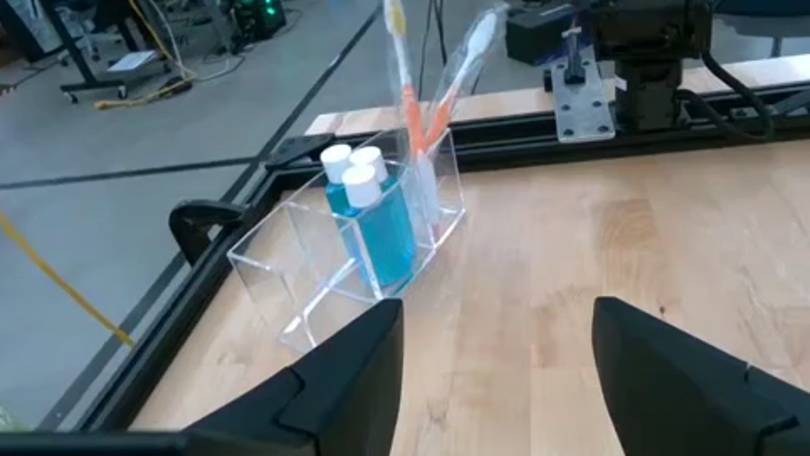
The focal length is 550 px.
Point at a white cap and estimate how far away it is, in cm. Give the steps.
Position in the image: (360, 175)
Opposite edges: (355, 165), (368, 205)
Span in the image = √((368 - 355)² + (205 - 165)²) = 42 px
Actual span ≈ 2.8 cm
Distance from the camera = focal length × actual span / span in the image = 550 × 2.8 / 42 = 36.7 cm
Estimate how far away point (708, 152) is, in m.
0.460
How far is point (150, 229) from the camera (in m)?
2.250
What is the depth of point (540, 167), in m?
0.491
